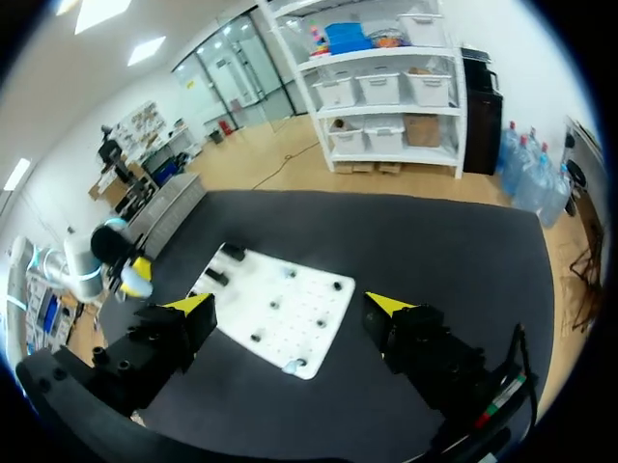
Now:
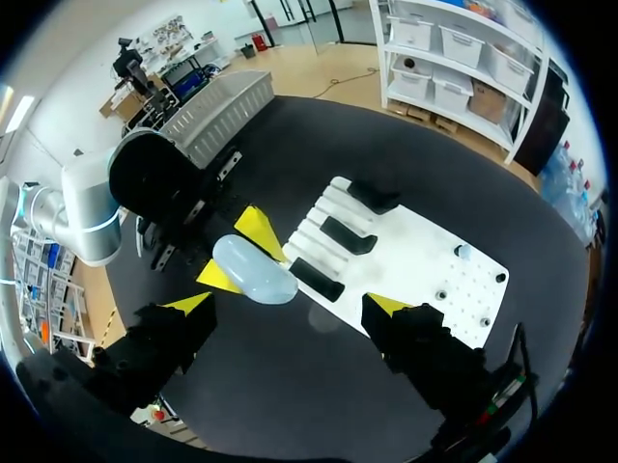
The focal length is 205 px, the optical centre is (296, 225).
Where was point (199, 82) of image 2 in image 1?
[175, 170]
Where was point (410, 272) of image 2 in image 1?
[255, 294]
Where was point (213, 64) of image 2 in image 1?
[187, 151]
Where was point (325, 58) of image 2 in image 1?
[281, 134]
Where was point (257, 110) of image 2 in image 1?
[194, 204]
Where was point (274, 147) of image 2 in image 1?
[199, 231]
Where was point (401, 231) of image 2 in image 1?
[253, 269]
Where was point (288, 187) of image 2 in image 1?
[201, 255]
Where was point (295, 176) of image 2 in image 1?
[206, 248]
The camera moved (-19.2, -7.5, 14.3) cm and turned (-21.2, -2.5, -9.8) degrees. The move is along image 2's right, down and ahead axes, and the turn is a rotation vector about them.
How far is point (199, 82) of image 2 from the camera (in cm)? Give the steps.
Match in image 1: (175, 170)
Lens distortion: too large to triangulate
Depth by eye ≈ 261.6 cm
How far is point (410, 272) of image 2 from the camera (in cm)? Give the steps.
Match in image 1: (255, 294)
Lens distortion: too large to triangulate
Depth by eye ≈ 20.2 cm
